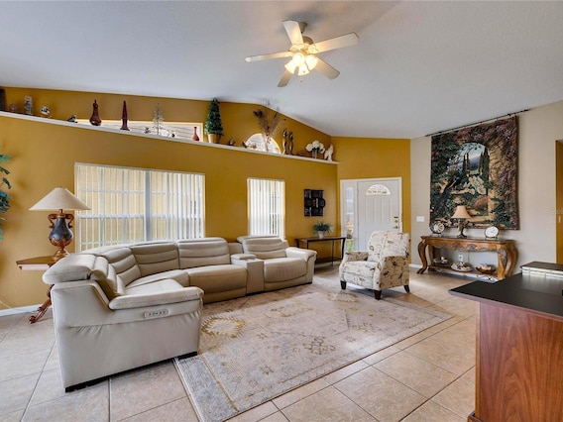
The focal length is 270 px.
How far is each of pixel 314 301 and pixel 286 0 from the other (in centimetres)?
348

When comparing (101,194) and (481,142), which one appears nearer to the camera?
(101,194)

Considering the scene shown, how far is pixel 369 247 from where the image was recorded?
472 cm

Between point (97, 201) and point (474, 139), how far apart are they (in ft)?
21.3

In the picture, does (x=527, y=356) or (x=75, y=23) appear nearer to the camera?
(x=527, y=356)

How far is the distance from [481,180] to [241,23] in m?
4.90

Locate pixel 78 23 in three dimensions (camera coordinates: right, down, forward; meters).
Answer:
(-1.89, -1.75, 2.39)

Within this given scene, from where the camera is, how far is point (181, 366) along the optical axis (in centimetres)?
218

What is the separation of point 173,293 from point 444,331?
2.81 m

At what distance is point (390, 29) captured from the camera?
9.43 feet

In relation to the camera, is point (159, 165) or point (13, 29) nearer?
point (13, 29)

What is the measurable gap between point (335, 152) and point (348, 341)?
16.0ft

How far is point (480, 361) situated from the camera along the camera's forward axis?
61.3 inches

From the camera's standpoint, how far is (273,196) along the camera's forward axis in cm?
554

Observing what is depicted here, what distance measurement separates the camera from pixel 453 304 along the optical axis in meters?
3.78

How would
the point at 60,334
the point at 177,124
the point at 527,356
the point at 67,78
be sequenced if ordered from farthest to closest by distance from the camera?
the point at 177,124 > the point at 67,78 > the point at 60,334 > the point at 527,356

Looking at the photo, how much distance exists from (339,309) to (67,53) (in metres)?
4.36

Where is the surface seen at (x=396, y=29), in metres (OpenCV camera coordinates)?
(1.20, -1.91, 2.87)

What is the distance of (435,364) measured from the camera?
7.59 feet

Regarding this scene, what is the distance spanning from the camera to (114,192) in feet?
12.6

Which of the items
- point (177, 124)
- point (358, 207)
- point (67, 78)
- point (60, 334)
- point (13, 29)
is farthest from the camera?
point (358, 207)

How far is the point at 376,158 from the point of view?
630 centimetres

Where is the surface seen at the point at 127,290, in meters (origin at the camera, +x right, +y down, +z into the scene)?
(-1.66, 0.85, 2.78)
